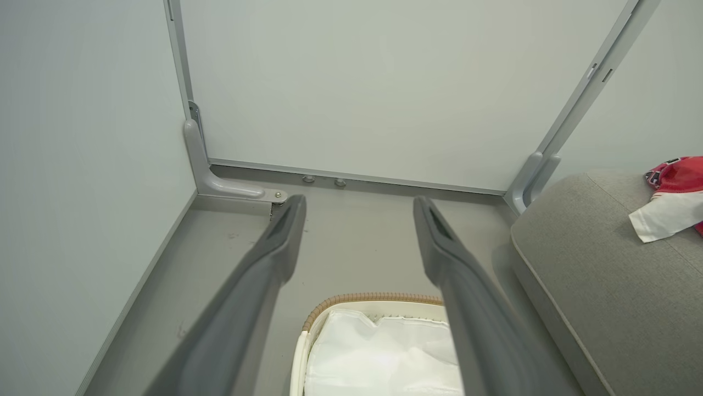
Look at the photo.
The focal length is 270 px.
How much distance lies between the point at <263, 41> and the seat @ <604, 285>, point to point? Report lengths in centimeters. 80.7
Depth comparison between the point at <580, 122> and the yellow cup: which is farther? yellow cup not visible
